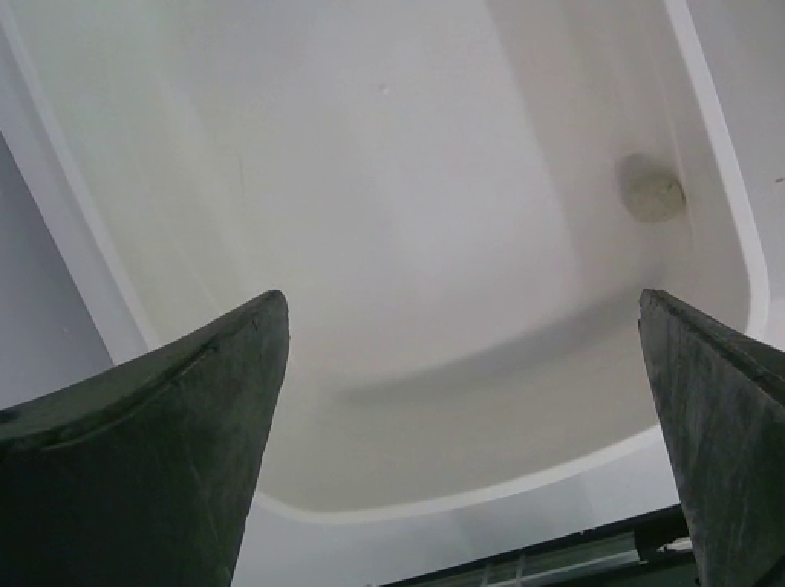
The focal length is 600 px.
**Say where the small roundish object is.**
Inside the white tub

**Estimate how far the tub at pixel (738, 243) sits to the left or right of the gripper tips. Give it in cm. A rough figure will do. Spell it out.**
right: thirteen centimetres

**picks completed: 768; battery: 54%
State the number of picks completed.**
768 picks

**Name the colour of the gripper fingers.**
Dark grey-green, nearly black

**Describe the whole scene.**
The camera looks down into a white, round-cornered tub that is empty except for one small roundish, dull beige-grey object near its right side. Two dark gripper fingers reach in from the lower left and lower right. The tub is on a pale surface, with a dark-edged item partly visible at the bottom of the view.

